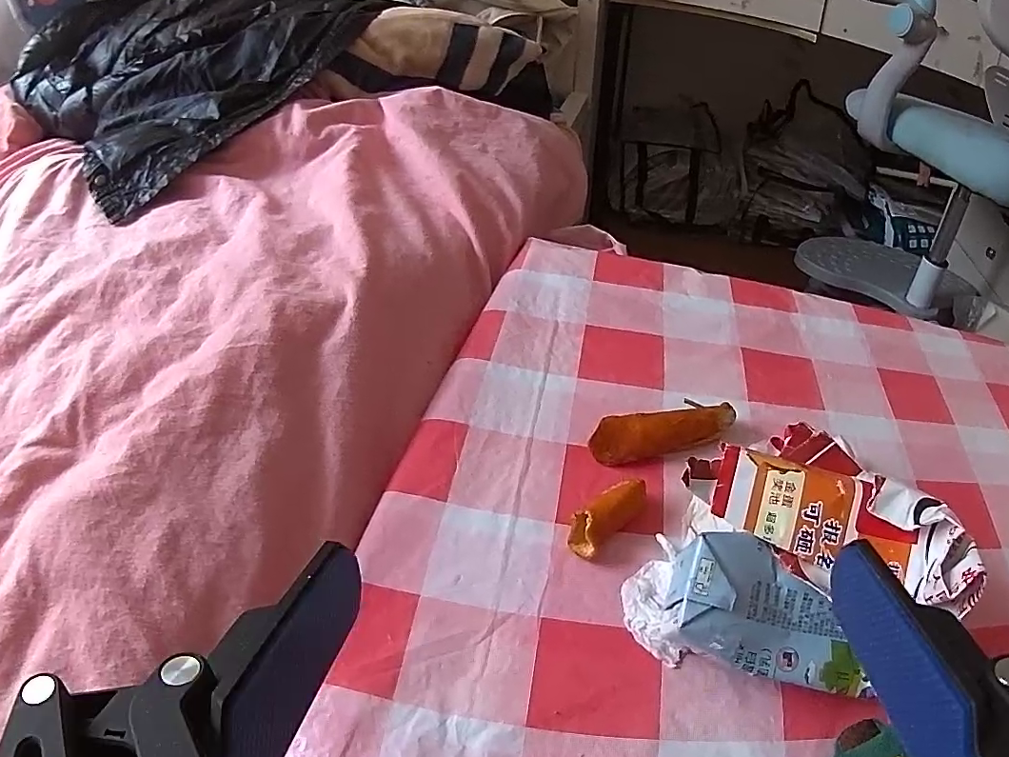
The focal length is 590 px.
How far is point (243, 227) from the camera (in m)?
0.38
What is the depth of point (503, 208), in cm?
49.0
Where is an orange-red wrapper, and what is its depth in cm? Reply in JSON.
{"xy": [614, 509], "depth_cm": 28.5}
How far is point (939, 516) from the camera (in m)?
0.21
